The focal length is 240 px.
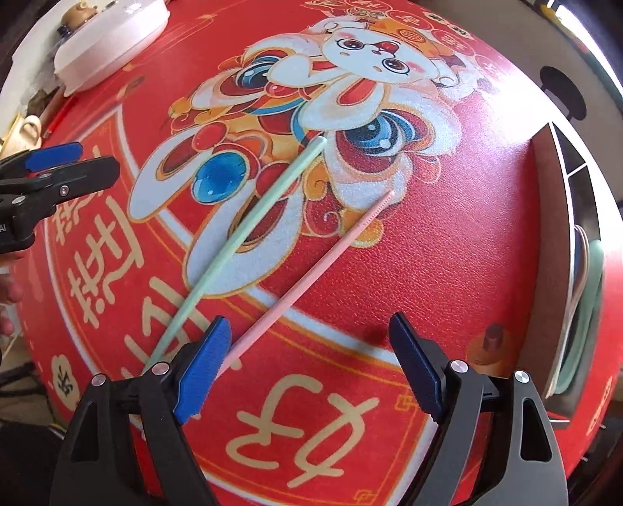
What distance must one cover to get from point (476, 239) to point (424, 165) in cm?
6.1

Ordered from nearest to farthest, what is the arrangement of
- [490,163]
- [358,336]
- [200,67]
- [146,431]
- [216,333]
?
[146,431] < [216,333] < [358,336] < [490,163] < [200,67]

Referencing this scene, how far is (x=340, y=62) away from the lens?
0.527 ft

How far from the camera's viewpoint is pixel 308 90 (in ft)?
0.498

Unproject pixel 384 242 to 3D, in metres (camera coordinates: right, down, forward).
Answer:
(0.043, -0.009, 0.130)

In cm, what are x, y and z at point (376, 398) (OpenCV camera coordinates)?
(3.8, 7.7, 11.3)

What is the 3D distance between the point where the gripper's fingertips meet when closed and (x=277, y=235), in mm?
52

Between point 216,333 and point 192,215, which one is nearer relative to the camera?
point 216,333

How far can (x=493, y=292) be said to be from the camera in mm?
123

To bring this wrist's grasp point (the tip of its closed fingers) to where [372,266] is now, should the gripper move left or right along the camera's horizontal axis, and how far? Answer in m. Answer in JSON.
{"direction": "right", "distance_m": 0.034}

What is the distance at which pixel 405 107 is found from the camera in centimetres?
15.0

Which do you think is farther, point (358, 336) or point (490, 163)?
point (490, 163)

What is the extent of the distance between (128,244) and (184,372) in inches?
4.30

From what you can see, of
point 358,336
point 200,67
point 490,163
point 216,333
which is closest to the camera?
point 216,333

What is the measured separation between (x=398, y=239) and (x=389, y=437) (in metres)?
0.119

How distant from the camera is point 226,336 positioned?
10.8 centimetres

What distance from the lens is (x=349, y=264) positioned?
127 mm

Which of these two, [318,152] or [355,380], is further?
[318,152]

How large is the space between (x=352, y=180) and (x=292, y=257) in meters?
0.058

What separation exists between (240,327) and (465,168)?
0.184 m

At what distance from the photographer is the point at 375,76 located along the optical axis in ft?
0.515

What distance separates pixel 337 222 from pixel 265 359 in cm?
8.4

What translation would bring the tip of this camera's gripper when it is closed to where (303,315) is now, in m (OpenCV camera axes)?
(-0.003, -0.007, -0.007)

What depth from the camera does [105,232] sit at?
0.131 meters

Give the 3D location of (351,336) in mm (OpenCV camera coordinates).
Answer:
(23, 41, 120)

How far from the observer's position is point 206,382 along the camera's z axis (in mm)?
82

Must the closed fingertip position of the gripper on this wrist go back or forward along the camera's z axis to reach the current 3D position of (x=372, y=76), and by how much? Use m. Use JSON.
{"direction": "forward", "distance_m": 0.028}
